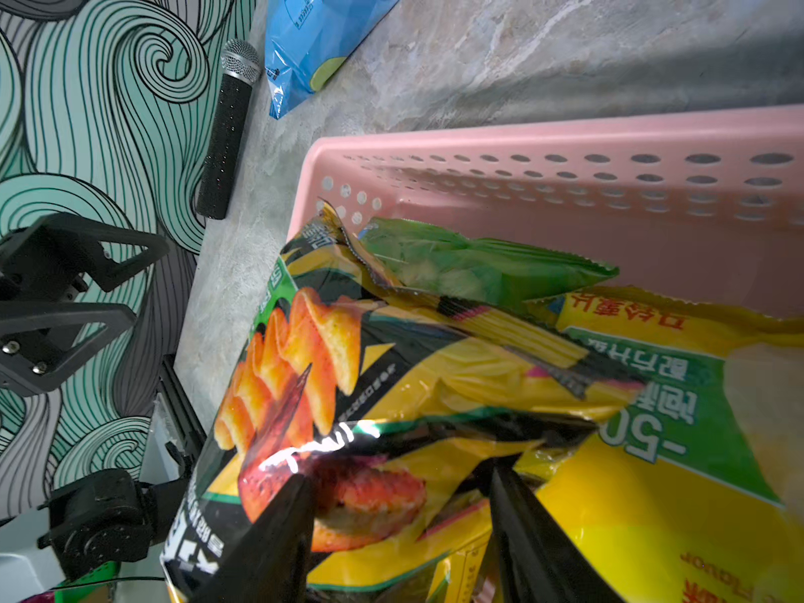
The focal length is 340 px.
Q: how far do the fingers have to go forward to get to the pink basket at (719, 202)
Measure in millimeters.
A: 66
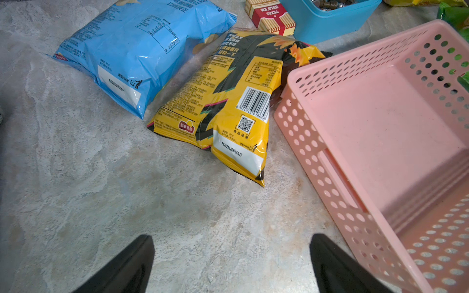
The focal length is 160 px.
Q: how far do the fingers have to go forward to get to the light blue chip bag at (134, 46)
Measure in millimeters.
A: 158
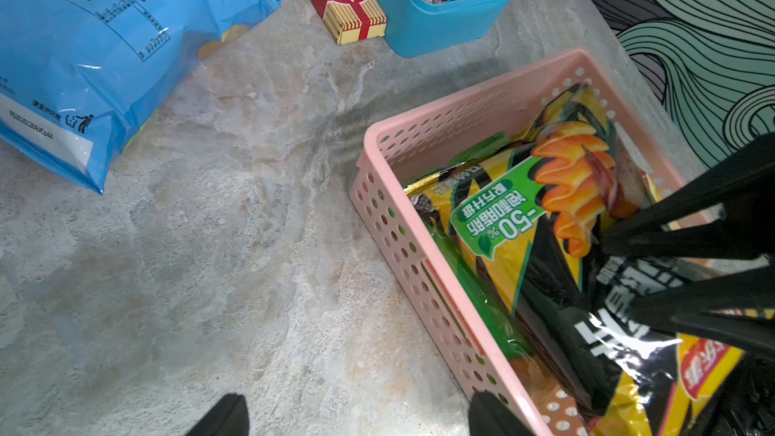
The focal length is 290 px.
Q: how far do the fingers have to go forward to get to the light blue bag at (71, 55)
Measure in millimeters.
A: 127
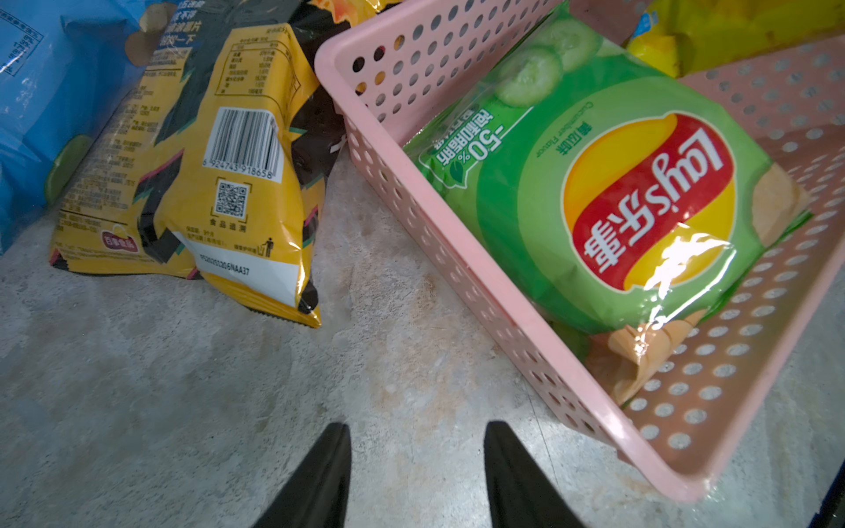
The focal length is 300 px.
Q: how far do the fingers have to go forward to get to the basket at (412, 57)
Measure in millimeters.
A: 162
